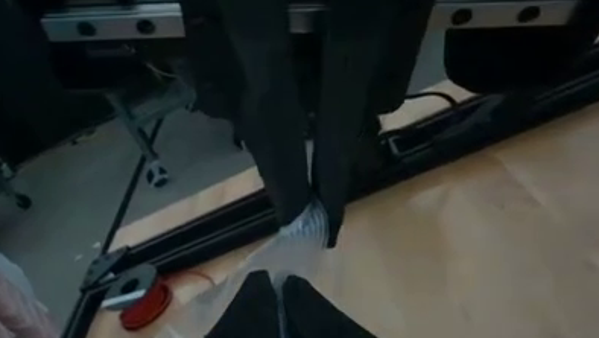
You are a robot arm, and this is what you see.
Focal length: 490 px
the spot at <321, 107> depth estimate - 4.9 inches
sensor-to-spot at <123, 28> distance - 6.4 inches
the spot at <286, 146> range from camera - 4.8 inches
which farther the spot at <19, 242> or the spot at <426, 191> - The spot at <19, 242>
